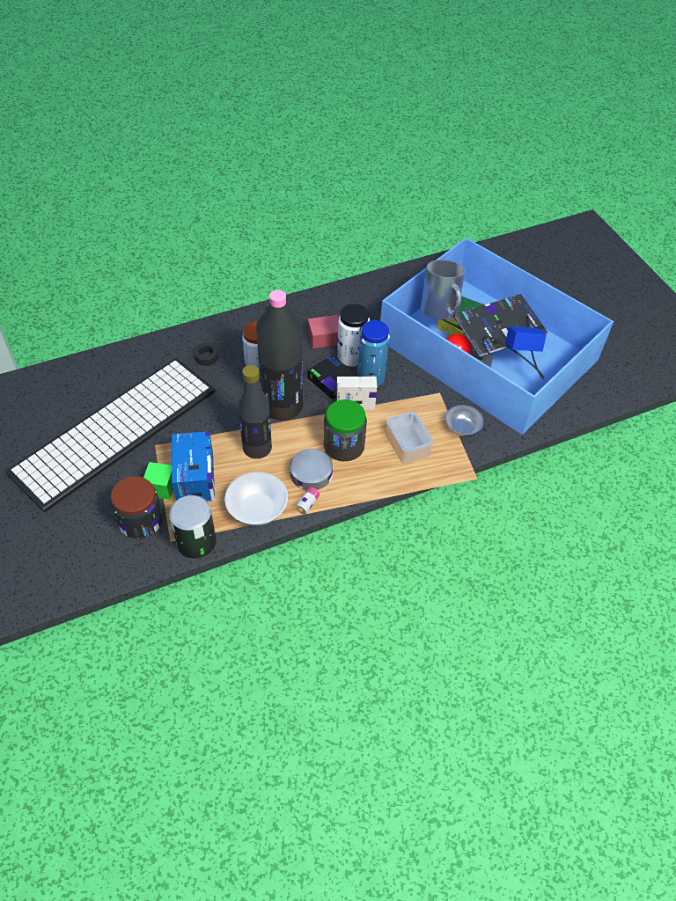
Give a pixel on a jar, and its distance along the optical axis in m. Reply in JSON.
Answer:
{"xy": [344, 430], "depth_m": 1.590}

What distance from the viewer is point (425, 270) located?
185.3cm

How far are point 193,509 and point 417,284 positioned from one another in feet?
2.509

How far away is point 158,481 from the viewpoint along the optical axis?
157.2cm

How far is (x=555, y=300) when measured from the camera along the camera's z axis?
184.0cm

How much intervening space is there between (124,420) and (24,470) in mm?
220

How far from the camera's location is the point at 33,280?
10.210 ft

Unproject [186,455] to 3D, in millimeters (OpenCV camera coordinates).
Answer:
(-292, 9, 1580)

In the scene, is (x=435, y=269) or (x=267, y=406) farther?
(x=435, y=269)

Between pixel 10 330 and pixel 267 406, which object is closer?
pixel 267 406

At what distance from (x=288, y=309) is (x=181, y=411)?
1.156ft

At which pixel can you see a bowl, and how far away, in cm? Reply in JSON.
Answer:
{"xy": [464, 421], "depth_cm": 173.9}

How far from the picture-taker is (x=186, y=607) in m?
2.318

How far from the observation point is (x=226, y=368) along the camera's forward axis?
5.964 feet

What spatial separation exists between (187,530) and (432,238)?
2.221 m

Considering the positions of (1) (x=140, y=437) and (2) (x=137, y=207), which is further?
(2) (x=137, y=207)

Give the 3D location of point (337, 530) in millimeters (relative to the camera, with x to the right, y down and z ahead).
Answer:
(-1, 241, 2484)

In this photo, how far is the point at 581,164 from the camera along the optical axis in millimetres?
3659

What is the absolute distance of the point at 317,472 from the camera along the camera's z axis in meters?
1.611
